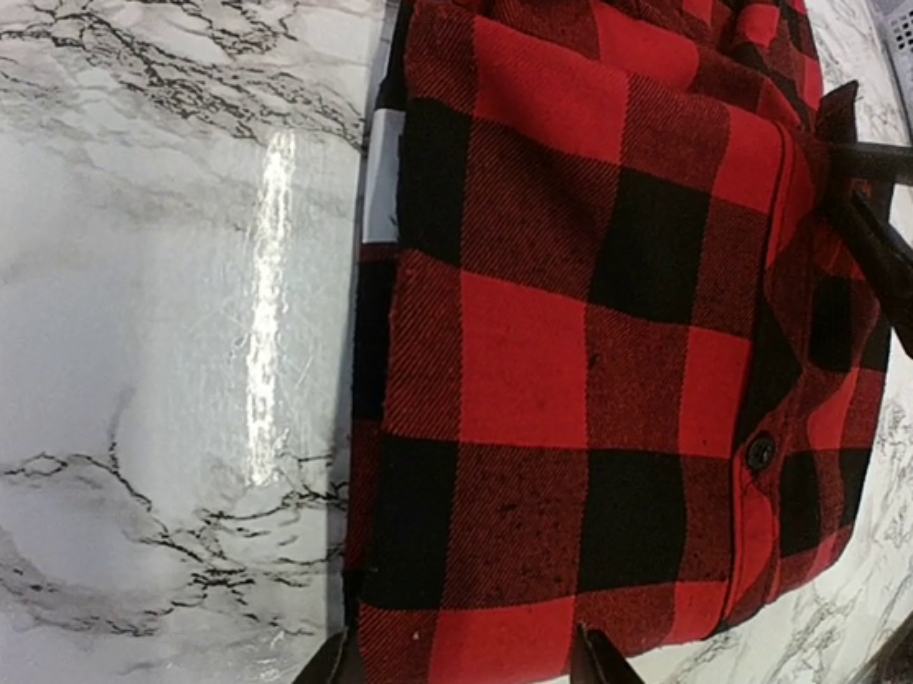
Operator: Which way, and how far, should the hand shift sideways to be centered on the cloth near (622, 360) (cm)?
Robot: About 4.3 centimetres to the right, I think.
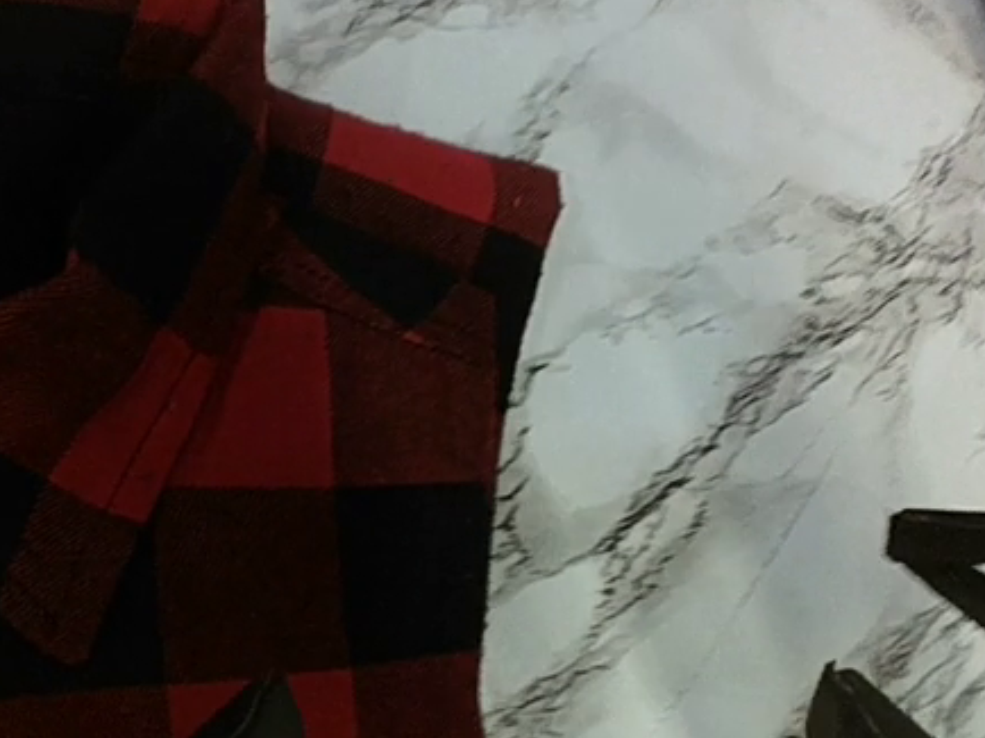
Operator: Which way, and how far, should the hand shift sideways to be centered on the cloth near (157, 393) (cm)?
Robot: About 7.2 centimetres to the left, I think.
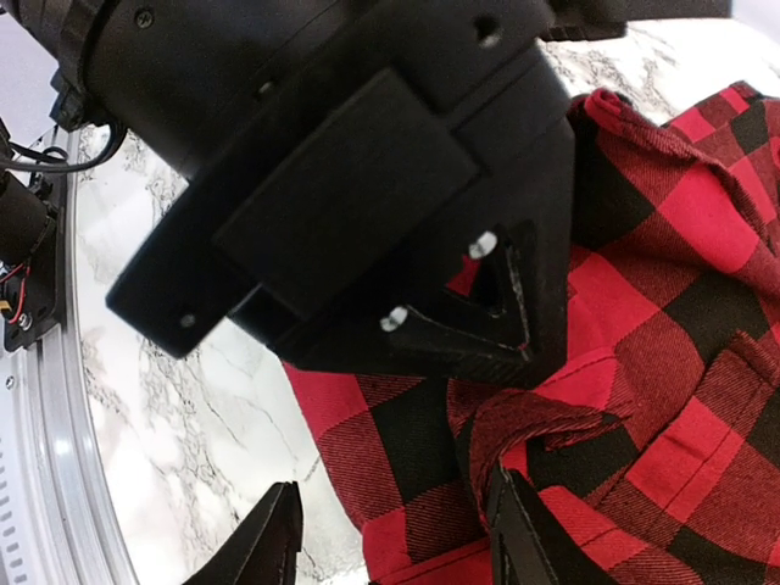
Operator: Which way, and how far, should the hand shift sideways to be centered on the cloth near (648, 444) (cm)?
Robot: About 9.6 centimetres to the right, I think.
